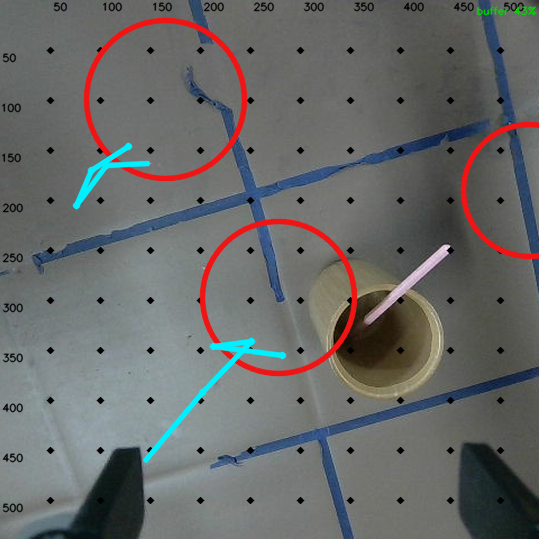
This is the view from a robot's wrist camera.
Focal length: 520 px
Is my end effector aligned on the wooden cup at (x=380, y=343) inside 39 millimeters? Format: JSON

{"estimate": false}

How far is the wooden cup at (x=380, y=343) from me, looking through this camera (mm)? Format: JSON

{"estimate_mm": 450}

